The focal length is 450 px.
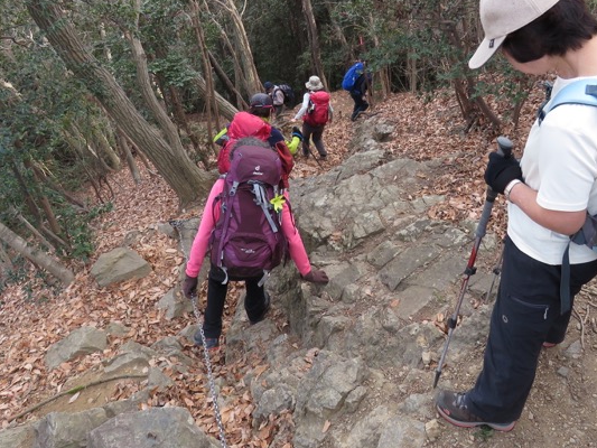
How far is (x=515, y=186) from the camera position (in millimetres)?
1934

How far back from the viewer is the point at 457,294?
13.4 feet

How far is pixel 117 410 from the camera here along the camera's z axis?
4647mm

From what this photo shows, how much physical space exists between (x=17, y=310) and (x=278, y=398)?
6.51 m

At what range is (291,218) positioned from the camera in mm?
4320

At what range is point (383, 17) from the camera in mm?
6192

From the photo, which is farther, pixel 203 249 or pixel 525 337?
pixel 203 249

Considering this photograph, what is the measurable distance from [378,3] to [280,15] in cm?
1699

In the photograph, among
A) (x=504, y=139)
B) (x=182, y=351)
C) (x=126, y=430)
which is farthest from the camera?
(x=182, y=351)

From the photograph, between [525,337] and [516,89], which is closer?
[525,337]

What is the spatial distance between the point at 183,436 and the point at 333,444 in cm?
123

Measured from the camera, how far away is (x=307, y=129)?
982cm

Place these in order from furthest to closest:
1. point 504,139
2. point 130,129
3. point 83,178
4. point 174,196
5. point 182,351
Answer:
1. point 83,178
2. point 174,196
3. point 130,129
4. point 182,351
5. point 504,139

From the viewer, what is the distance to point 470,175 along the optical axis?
5.72m

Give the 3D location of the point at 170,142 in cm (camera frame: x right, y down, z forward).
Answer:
(-250, -163, 901)

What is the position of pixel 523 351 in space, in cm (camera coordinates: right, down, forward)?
(114, 64, 226)

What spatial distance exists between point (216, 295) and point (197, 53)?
11.0 m

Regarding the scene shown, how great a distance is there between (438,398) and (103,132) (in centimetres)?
1650

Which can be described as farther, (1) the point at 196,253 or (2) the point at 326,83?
(2) the point at 326,83

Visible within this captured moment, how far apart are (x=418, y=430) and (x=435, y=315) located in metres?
1.18

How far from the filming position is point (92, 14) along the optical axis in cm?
758

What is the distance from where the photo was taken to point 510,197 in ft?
6.44

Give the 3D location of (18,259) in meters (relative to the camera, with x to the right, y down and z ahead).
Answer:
(-4.80, 0.57, 8.27)
